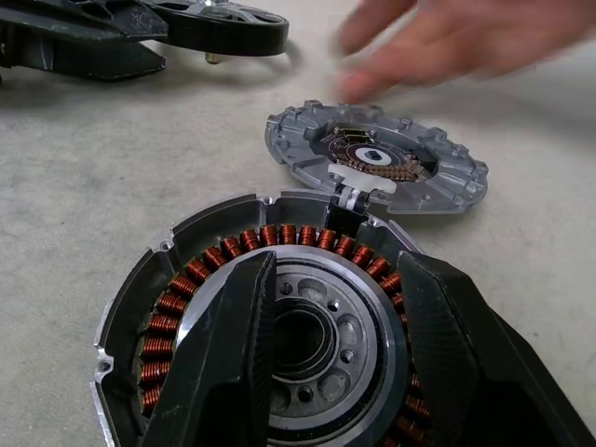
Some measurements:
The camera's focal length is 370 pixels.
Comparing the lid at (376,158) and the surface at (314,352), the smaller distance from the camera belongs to the surface at (314,352).
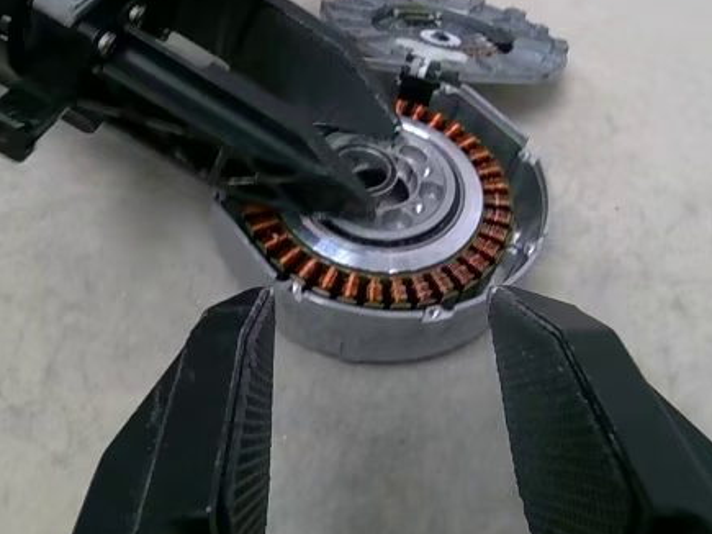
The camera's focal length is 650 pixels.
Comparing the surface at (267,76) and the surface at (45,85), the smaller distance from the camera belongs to the surface at (45,85).
